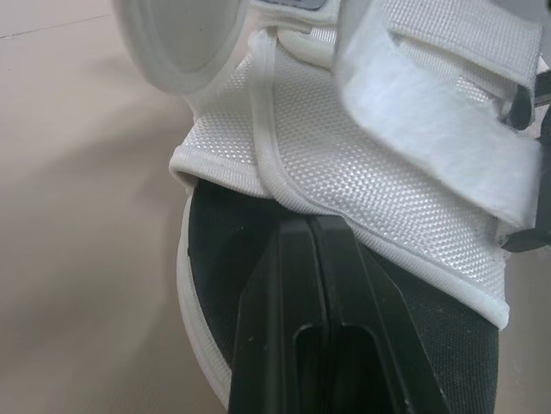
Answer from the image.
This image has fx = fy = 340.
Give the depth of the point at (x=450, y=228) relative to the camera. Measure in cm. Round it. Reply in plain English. The point at (x=450, y=228) has a depth from the camera of 9cm.
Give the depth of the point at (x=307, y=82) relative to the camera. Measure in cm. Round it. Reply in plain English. The point at (x=307, y=82) has a depth from the camera of 10cm.
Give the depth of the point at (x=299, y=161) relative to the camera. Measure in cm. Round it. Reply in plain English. The point at (x=299, y=161) has a depth from the camera of 9cm.
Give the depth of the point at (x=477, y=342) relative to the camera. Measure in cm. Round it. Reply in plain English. The point at (x=477, y=342) has a depth from the camera of 9cm.
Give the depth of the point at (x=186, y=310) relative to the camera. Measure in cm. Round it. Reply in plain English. The point at (x=186, y=310) has a depth from the camera of 9cm.
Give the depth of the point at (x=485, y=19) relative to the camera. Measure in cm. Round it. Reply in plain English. The point at (x=485, y=19) has a depth from the camera of 12cm.
